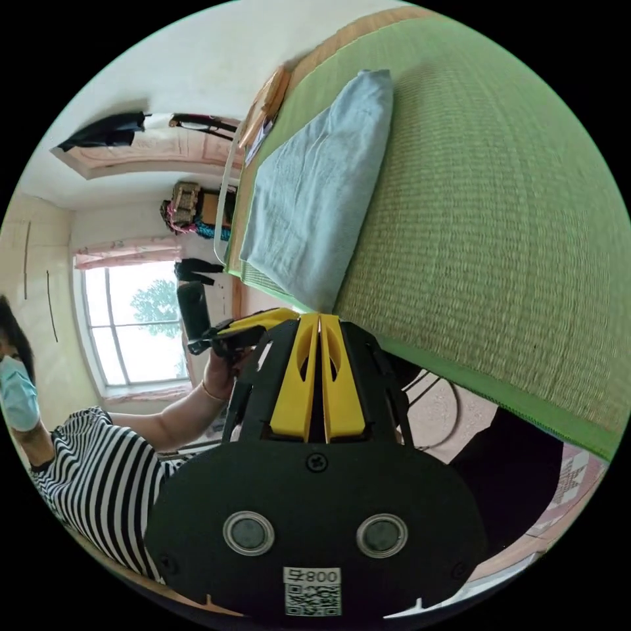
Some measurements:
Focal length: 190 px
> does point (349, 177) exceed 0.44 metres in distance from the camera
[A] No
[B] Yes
[A] No
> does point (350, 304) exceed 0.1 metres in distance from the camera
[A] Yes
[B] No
[A] Yes
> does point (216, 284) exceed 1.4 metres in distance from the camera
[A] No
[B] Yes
[B] Yes
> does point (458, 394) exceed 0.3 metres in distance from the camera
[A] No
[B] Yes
[B] Yes
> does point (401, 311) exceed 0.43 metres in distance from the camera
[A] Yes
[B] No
[B] No
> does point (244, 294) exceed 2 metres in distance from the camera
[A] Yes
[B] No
[A] Yes
